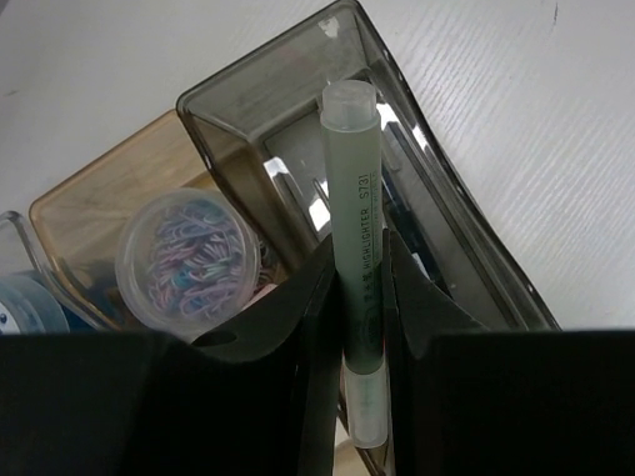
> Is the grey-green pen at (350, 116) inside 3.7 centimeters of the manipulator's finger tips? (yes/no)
No
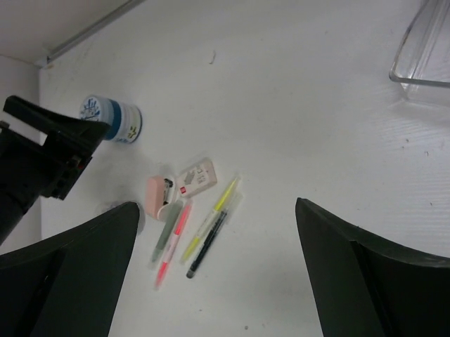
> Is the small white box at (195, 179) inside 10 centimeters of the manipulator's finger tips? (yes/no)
No
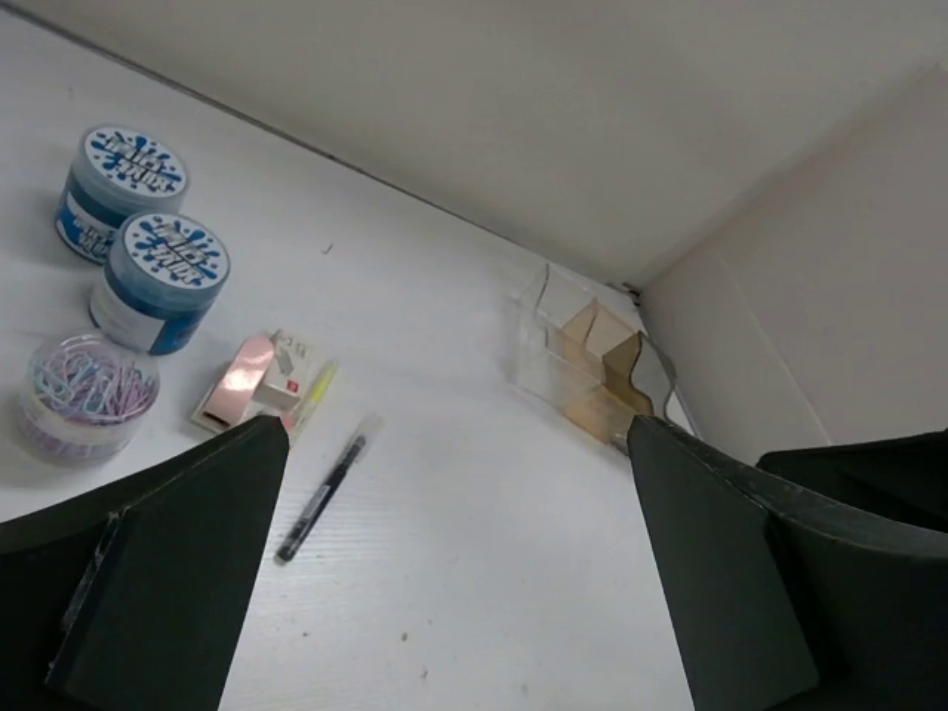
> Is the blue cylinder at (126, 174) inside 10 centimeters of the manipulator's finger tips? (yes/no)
No
